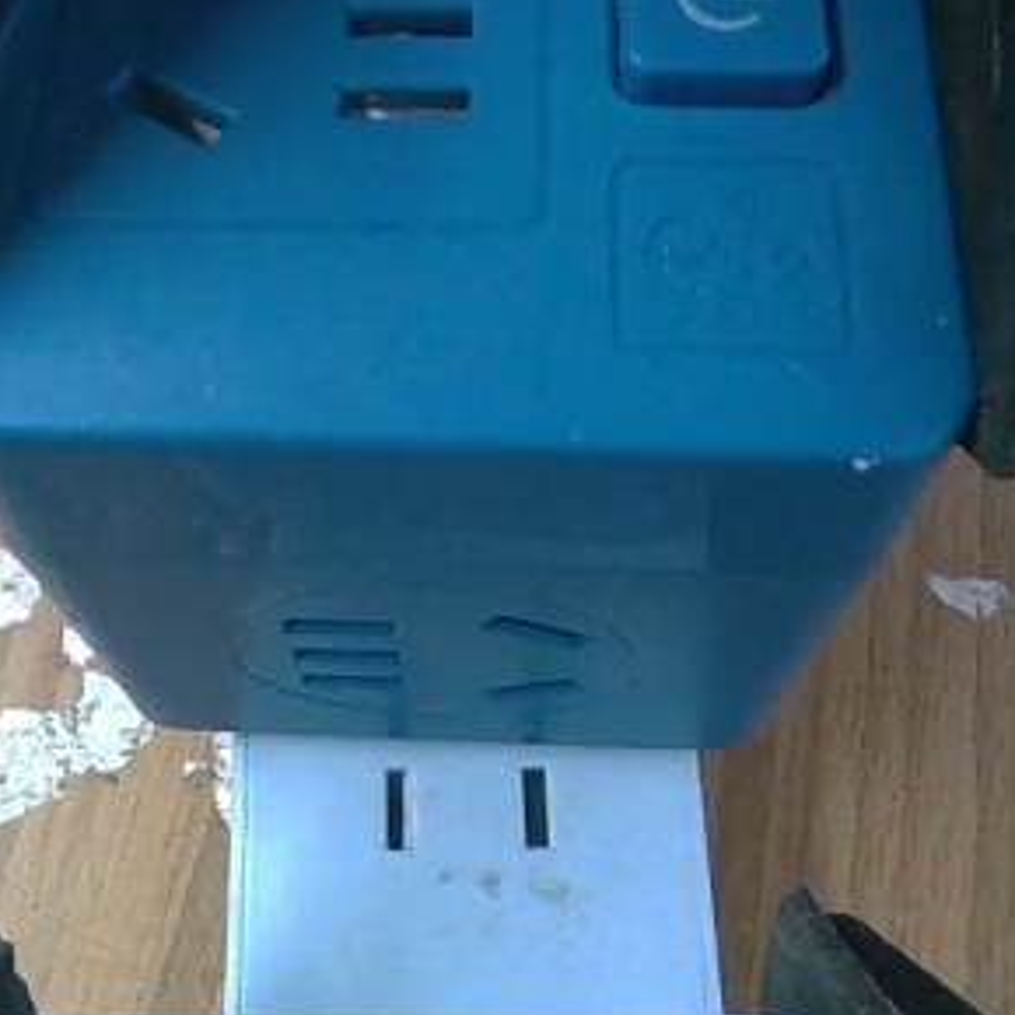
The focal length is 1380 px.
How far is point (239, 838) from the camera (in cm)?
12.5
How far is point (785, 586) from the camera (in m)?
0.084
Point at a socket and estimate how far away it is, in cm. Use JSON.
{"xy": [414, 876], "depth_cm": 12.2}
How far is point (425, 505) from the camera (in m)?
0.078
